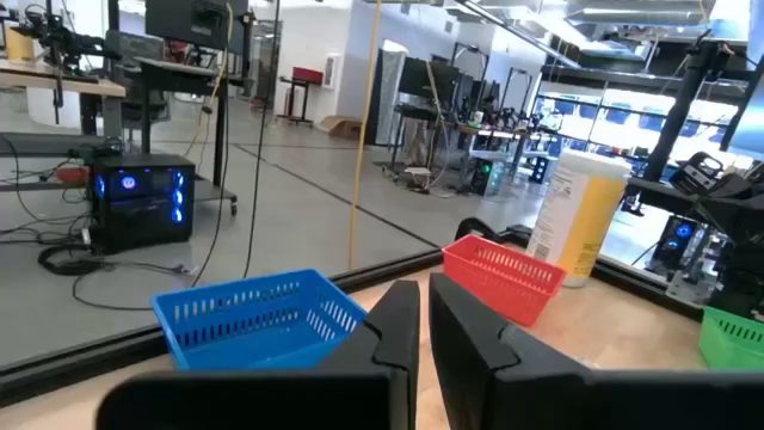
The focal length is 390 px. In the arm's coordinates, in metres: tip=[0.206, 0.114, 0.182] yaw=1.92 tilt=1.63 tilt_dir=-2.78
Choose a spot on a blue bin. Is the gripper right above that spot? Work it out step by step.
Blue bin: pixel (271, 321)
Spot straight below the gripper: below the picture
Error right in the picture ~ -0.088 m
Error up in the picture ~ 0.235 m
Picture right, in the arm's axes = (cos(yaw), sin(yaw)) = (cos(1.92), sin(1.92)) = (-0.342, 0.940)
Picture up, in the arm's axes = (-sin(yaw), cos(yaw)) = (-0.940, -0.342)
Move = error right * picture right + error up * picture up = -0.088 * (-0.342, 0.940) + 0.235 * (-0.940, -0.342) = (-0.191, -0.163) m
Target = tip + move = (0.206, 0.114) + (-0.191, -0.163) = (0.015, -0.049) m
Distance to move = sqrt((-0.191)**2 + (-0.163)**2) = 0.251 m
Lined up (within 0.02 m)? 0.251 >= 0.02, so no
